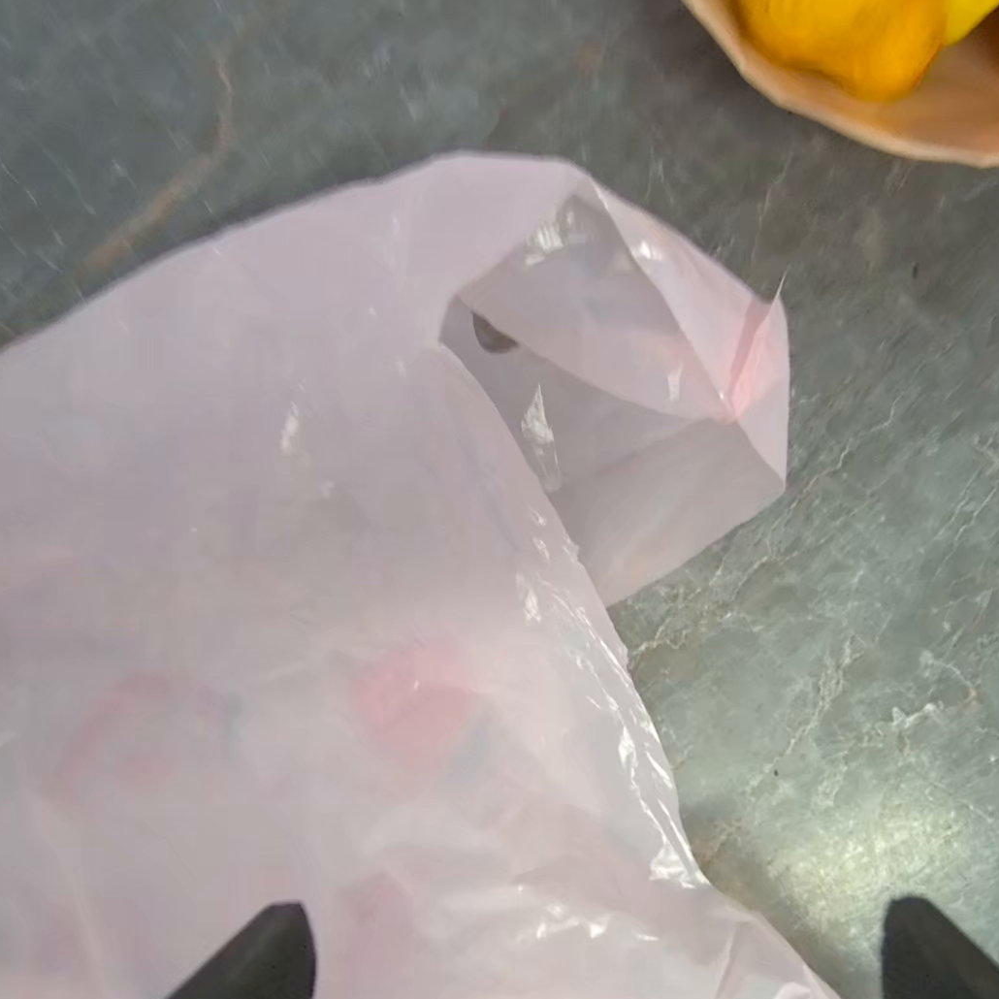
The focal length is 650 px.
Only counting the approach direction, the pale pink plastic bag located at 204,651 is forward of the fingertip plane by 17 cm.
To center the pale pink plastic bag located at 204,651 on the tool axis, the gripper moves 15 cm left and 6 cm down.
